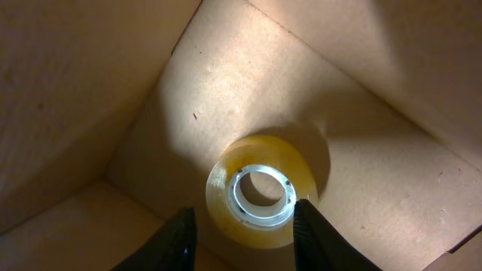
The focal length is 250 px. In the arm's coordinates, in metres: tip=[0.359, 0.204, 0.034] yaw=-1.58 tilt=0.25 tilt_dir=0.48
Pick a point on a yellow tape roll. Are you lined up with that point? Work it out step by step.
Yellow tape roll: at (257, 225)
Where the gripper would land: (247, 183)
Offset right in the image ≈ 0.006 m
Offset up in the image ≈ -0.016 m
Image right, in the arm's axes = (cos(yaw), sin(yaw)) = (cos(-1.58), sin(-1.58)) = (-0.009, -1.000)
Image up, in the arm's axes = (-sin(yaw), cos(yaw)) = (1.000, -0.009)
Move = offset right · image right + offset up · image up = 0.006 · (-0.009, -1.000) + (-0.016) · (1.000, -0.009) = (-0.016, -0.006) m
Goal = tip + move = (0.359, 0.204) + (-0.016, -0.006) = (0.343, 0.198) m
Length of the move = √((-0.016)² + (-0.006)²) = 0.017 m
Lined up (within 0.02 m)? 0.017 < 0.02, so yes
